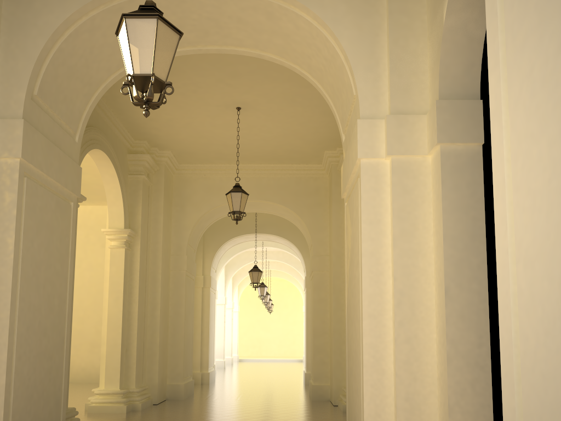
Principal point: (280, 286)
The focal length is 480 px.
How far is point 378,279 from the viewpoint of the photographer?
491 centimetres

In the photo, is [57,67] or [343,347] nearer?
[57,67]

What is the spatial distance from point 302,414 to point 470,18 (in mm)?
8365

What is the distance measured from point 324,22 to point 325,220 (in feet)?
27.9

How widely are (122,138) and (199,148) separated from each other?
6.50ft

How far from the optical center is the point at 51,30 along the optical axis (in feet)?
17.1

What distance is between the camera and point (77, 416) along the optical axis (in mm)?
10270

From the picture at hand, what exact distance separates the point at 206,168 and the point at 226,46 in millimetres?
7272

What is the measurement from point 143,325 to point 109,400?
2088 mm

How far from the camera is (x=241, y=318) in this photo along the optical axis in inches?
1576

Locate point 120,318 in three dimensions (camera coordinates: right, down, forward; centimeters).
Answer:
(-377, 74, 1128)

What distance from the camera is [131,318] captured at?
1163cm

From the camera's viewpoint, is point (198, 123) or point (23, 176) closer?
point (23, 176)

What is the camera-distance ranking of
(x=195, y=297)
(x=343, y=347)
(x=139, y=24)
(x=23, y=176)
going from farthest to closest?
1. (x=195, y=297)
2. (x=343, y=347)
3. (x=23, y=176)
4. (x=139, y=24)

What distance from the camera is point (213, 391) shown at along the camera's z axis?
49.8ft

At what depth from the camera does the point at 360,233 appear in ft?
16.6

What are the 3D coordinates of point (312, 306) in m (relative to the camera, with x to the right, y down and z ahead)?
(0.92, 0.56, 14.04)

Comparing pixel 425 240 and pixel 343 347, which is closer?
pixel 425 240

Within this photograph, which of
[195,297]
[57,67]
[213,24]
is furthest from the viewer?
[195,297]

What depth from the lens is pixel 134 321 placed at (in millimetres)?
11617

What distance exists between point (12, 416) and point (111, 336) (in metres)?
6.39

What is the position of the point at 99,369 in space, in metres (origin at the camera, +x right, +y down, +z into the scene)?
(-6.69, 3.03, 17.73)

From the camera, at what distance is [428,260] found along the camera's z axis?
482cm
